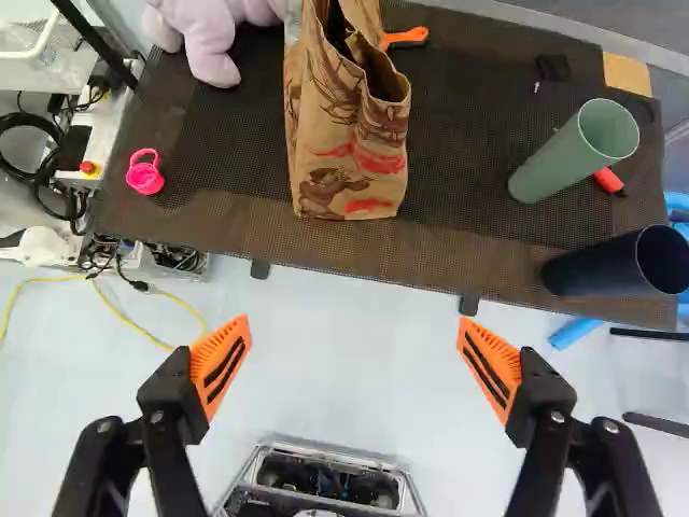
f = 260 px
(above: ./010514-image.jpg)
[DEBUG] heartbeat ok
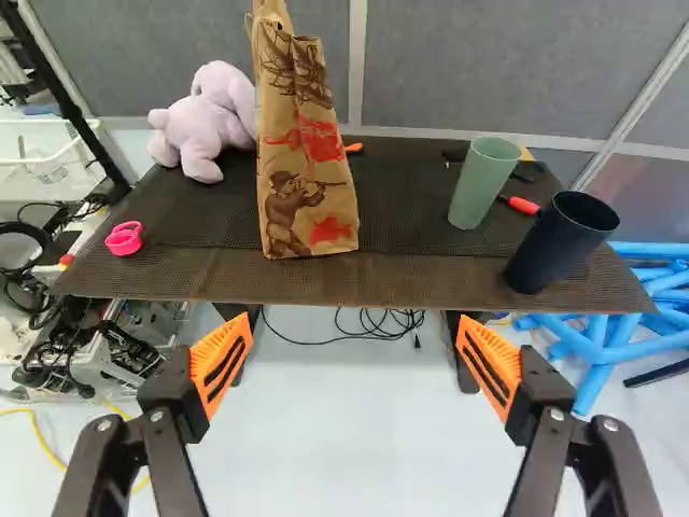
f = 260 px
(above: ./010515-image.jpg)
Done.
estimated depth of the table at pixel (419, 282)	478mm
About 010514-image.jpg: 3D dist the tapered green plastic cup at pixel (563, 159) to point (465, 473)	1144mm
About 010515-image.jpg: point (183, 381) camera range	118mm
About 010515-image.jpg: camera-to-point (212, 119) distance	614mm
